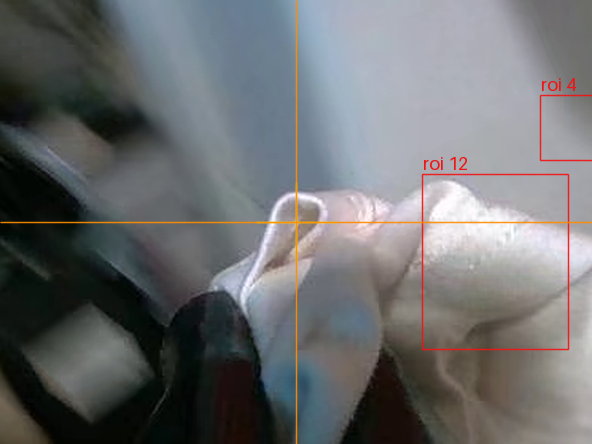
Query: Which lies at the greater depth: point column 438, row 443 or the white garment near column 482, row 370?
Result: That's the white garment near column 482, row 370.
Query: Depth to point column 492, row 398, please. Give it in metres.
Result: Somewhere near 0.101m.
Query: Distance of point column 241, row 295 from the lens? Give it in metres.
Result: 0.086m or so.
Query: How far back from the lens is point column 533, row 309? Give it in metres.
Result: Point column 533, row 309 sits about 0.096m away.
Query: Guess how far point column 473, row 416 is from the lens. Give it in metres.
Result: 0.098m or so.
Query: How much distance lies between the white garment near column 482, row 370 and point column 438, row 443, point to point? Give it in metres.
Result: roughly 0.040m
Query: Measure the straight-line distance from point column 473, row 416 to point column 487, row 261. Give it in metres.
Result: Around 0.025m.
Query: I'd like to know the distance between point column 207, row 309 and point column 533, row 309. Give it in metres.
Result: It comes to 0.048m.
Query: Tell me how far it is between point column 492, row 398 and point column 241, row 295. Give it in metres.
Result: 0.044m
